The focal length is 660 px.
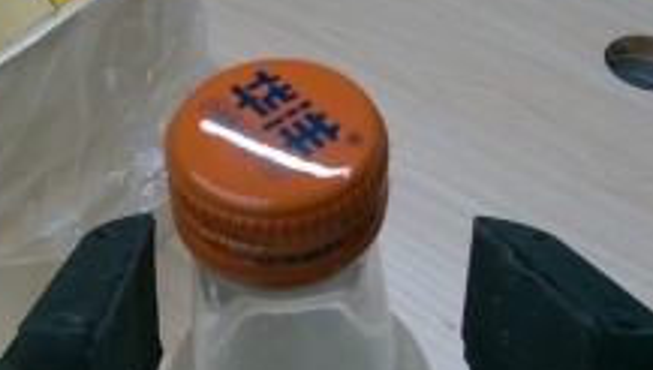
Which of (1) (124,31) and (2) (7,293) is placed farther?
(2) (7,293)

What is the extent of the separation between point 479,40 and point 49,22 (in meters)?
0.284

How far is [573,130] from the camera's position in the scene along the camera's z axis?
0.365 m

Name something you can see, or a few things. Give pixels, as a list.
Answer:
- orange cap (275, 166)

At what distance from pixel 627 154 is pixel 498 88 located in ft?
0.249

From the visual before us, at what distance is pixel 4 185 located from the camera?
0.203 m

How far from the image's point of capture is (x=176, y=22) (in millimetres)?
238

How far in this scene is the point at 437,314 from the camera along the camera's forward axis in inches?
11.53

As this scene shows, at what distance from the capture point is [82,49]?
8.12 inches

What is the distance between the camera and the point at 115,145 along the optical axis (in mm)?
240

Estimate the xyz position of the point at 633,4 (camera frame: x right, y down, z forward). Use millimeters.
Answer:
(190, -112, 436)

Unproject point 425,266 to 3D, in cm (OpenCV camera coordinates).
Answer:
(4.5, 3.8, 30.9)

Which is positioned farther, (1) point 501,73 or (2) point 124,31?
(1) point 501,73

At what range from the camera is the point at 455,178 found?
343mm

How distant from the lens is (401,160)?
35.0 centimetres

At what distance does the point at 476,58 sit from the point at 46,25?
0.273 meters

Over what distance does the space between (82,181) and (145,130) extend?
0.105 feet

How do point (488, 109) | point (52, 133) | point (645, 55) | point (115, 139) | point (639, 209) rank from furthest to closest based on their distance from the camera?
point (645, 55)
point (488, 109)
point (639, 209)
point (115, 139)
point (52, 133)
